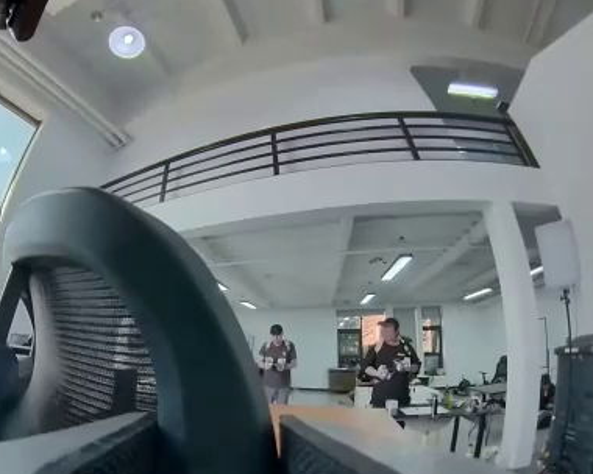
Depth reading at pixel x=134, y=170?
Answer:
322 centimeters
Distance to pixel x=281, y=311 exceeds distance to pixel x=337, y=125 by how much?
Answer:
404 centimeters
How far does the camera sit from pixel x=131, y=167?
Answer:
326 centimeters
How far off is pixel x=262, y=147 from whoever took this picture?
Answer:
285 centimeters
